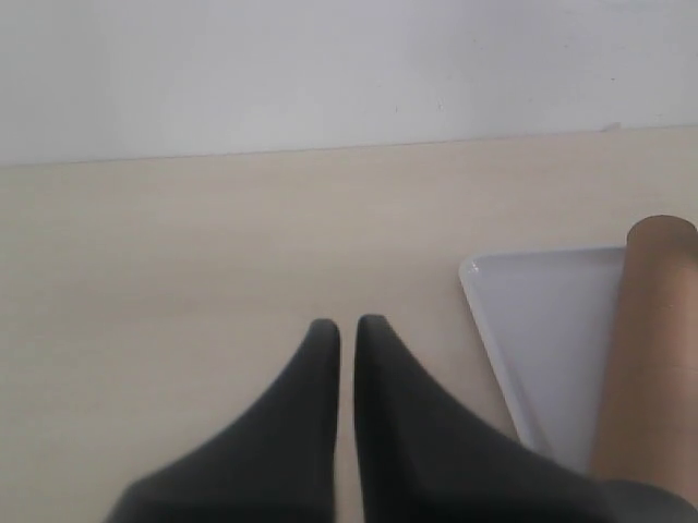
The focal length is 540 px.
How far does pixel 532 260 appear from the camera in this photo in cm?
44.3

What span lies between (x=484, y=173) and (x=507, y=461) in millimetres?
555

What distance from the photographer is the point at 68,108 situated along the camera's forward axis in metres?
0.623

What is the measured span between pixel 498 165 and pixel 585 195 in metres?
0.104

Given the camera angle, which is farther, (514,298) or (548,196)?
(548,196)

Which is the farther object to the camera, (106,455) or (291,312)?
(291,312)

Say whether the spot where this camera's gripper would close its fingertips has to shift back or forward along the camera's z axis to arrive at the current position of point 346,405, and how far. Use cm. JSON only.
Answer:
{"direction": "forward", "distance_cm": 21.8}

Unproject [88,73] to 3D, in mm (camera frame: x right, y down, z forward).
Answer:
(-287, -182, 603)

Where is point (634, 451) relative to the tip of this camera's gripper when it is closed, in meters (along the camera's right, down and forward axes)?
(0.133, 0.069, 0.135)

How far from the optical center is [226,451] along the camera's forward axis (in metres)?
0.064

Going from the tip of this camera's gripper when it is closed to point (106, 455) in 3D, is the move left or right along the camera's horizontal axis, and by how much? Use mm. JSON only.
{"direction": "left", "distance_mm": 140}

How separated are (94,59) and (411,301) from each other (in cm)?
44.7

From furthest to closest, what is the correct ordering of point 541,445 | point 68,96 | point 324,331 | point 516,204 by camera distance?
point 68,96 > point 516,204 > point 541,445 > point 324,331

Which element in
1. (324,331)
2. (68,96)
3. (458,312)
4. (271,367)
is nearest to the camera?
(324,331)

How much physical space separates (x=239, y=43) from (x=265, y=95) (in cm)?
6.3

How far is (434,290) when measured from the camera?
425mm

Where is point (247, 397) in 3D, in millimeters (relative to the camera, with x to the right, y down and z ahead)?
(-64, 102, 343)

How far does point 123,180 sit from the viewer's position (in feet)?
2.027

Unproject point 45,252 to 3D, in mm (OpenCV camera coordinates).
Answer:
(-276, 14, 496)

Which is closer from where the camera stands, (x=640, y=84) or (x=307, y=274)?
(x=307, y=274)

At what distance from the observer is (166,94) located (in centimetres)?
62.1

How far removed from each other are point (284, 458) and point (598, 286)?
408 mm

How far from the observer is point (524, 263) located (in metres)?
0.442

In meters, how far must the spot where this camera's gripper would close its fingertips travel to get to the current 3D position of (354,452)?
0.211

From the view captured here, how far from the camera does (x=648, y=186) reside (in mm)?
551

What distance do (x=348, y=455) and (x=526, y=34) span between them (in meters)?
0.505

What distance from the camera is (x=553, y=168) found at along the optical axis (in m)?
0.597
